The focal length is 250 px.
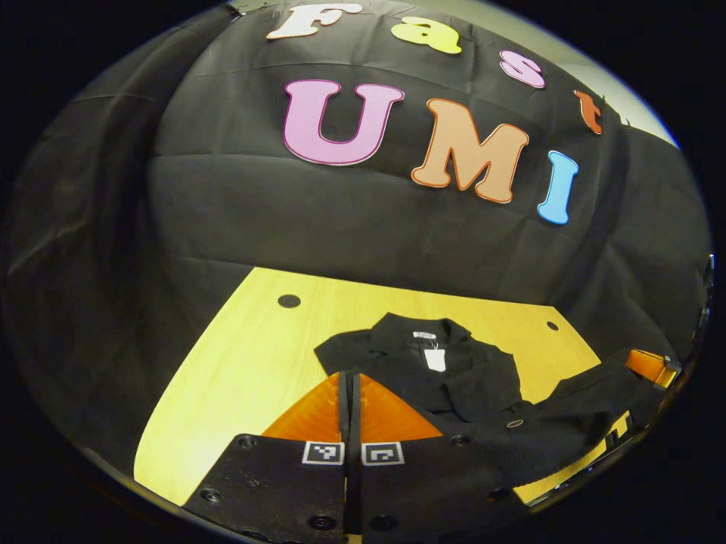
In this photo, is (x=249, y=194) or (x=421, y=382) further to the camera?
(x=249, y=194)

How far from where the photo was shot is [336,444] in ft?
0.208

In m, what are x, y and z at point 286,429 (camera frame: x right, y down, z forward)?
(-0.031, 0.074, 0.075)

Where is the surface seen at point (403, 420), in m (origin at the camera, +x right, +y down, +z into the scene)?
(0.019, 0.075, 0.087)

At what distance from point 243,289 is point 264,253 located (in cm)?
17.2

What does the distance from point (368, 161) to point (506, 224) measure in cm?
45.1

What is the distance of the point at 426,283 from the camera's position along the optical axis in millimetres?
715

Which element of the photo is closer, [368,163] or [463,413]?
[463,413]

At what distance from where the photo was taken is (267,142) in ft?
1.684

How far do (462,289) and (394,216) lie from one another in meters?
0.346

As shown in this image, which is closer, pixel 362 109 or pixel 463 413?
pixel 463 413

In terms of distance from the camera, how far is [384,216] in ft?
2.040

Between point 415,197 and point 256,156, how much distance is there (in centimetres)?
44.5

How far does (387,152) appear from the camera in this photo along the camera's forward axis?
541mm

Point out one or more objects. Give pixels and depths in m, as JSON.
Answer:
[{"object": "table", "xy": [247, 362], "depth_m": 0.318}, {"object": "shirt", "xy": [466, 385], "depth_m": 0.296}]

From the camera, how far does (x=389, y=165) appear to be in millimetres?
560

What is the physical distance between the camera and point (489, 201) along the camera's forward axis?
0.589 m

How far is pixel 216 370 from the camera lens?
284 mm
